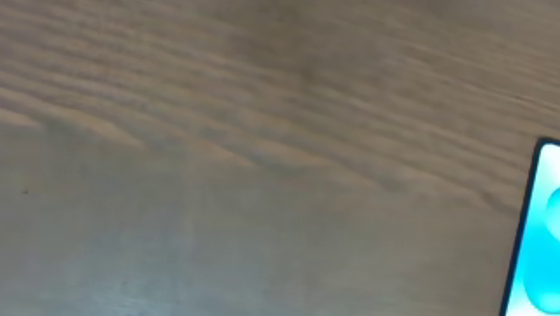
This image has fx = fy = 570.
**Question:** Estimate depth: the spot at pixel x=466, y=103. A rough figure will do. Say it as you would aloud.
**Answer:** Sixteen inches.

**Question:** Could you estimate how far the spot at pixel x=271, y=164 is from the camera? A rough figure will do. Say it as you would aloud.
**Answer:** Sixteen inches.

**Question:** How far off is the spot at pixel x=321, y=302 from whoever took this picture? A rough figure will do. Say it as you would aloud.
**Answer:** Fifteen inches.

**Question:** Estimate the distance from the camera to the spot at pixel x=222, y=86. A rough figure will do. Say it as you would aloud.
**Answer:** Sixteen inches.

